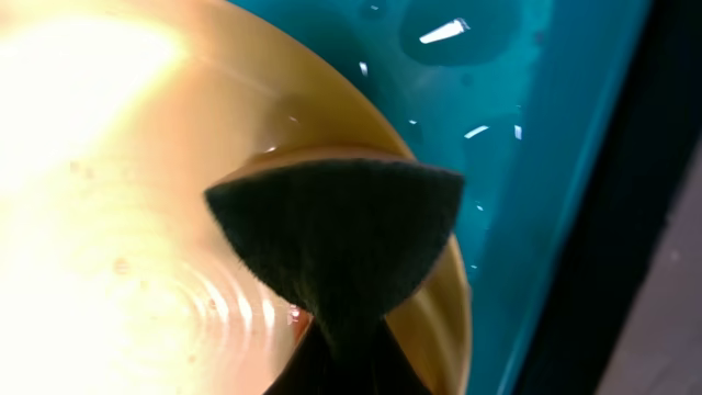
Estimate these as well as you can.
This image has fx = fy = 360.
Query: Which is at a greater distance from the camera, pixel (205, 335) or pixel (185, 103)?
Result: Pixel (205, 335).
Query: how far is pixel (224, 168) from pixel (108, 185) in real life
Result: Around 3.3 cm.
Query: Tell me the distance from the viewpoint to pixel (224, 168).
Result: Around 9.5 cm.
